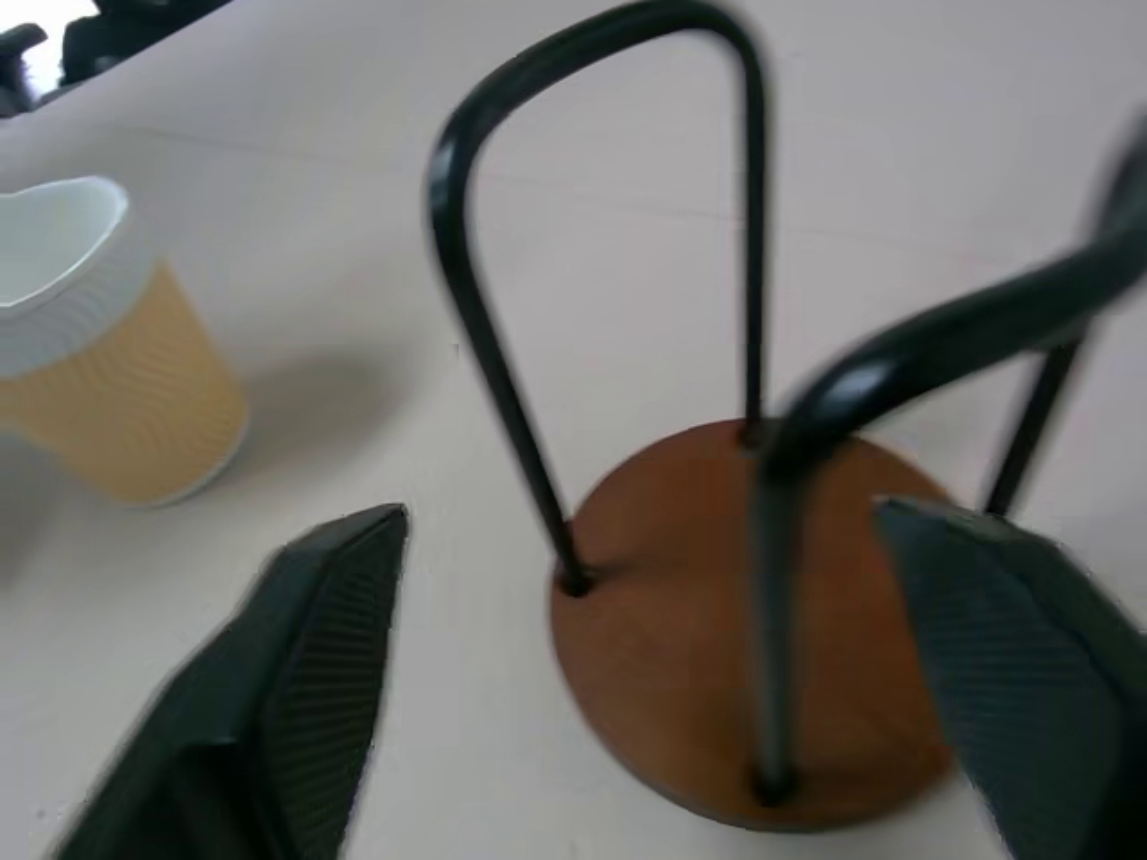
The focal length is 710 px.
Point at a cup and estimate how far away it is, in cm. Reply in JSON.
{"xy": [117, 380], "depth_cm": 20.7}
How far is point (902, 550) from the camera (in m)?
0.095
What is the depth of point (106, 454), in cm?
22.1
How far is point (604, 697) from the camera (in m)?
0.162
